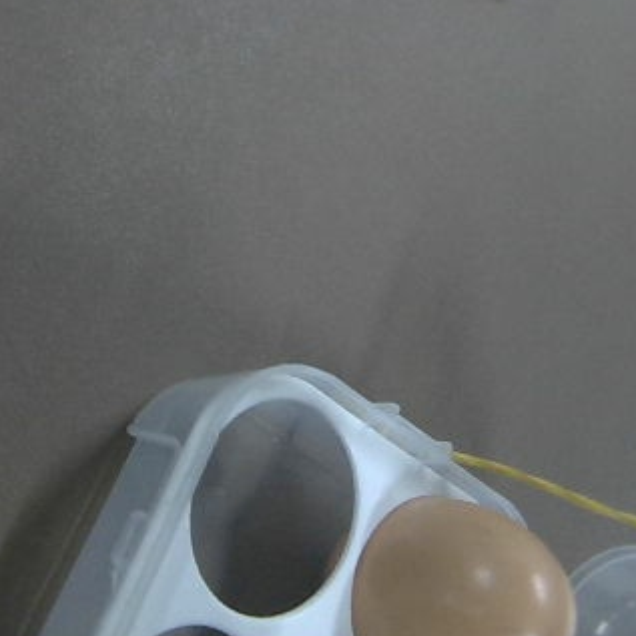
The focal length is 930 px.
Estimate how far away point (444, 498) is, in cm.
21.4
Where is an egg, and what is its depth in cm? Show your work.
Pixel: (452, 576)
Edges: (359, 560), (572, 598)
Span in the image = sqrt((572 - 359)**2 + (598 - 560)**2) = 216 px
Real span ~ 4.7 cm
Distance = focal length * real span / span in the image = 930 * 4.7 / 216 = 20.2 cm
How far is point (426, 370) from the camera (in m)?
0.266
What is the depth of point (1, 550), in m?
0.186
